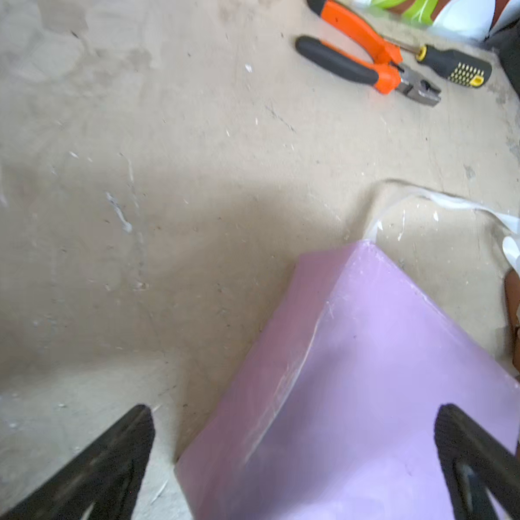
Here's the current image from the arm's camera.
In the robot's wrist image, does the tool tip move up or down to aim at the lilac gift box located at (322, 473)?
Down
Guess how far the lilac gift box is from the lens. (Unit: cm)
10.8 cm
